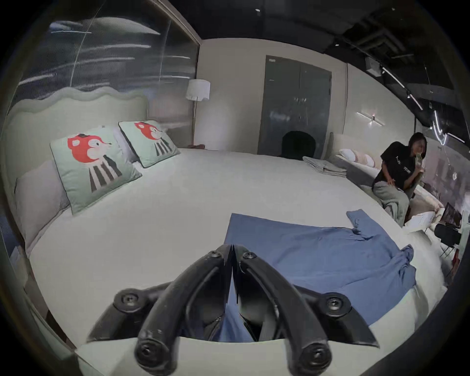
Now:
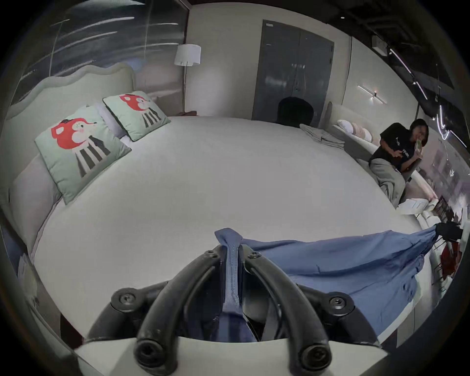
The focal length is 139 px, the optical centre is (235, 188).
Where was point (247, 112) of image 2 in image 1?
[252, 147]
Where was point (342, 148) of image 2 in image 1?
[344, 176]
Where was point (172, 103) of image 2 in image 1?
[182, 136]
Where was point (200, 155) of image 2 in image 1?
[207, 185]
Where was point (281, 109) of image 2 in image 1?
[285, 143]
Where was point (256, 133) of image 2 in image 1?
[261, 166]
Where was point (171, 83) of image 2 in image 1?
[182, 116]
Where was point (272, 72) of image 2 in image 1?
[276, 107]
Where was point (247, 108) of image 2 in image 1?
[253, 143]
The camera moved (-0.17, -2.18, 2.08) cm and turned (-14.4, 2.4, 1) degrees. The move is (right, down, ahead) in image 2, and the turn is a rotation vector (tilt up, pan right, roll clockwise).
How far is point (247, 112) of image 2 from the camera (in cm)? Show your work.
Same point in image 1: (252, 147)
Lens distortion: too large to triangulate
Estimated depth: about 241.1 cm
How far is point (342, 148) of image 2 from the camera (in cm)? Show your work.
Same point in image 1: (344, 176)
Lens distortion: too large to triangulate
Estimated depth: about 87.7 cm
